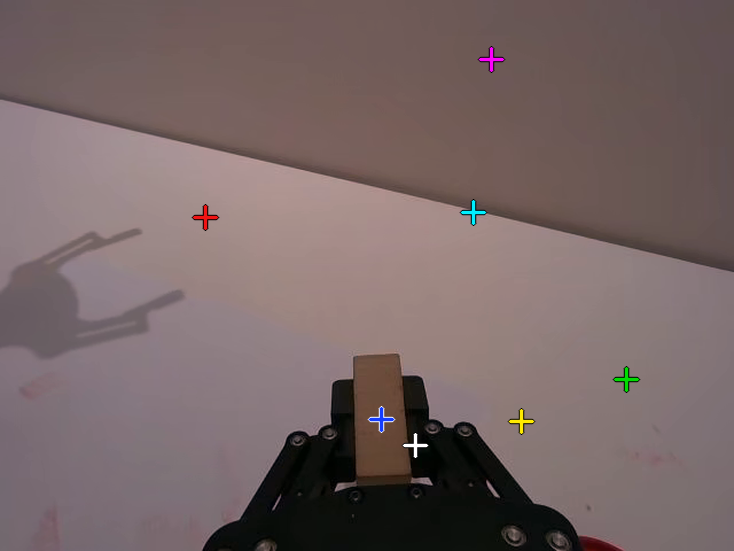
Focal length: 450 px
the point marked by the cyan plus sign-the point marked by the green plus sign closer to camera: the point marked by the green plus sign
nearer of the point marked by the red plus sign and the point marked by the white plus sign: the point marked by the white plus sign
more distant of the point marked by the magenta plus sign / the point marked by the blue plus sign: the point marked by the magenta plus sign
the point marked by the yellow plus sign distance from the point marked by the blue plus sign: 12.0 cm
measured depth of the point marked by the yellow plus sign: 23.4 cm
